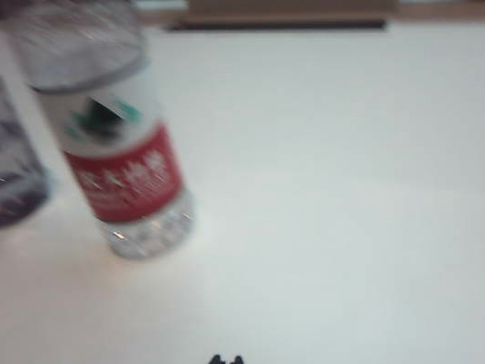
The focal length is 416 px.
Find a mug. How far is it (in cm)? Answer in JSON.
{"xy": [1, 158], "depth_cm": 30.8}
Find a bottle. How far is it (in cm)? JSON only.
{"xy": [120, 158], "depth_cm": 21.7}
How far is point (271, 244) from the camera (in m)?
0.277
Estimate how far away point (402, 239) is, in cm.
26.6
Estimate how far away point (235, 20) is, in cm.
70.8
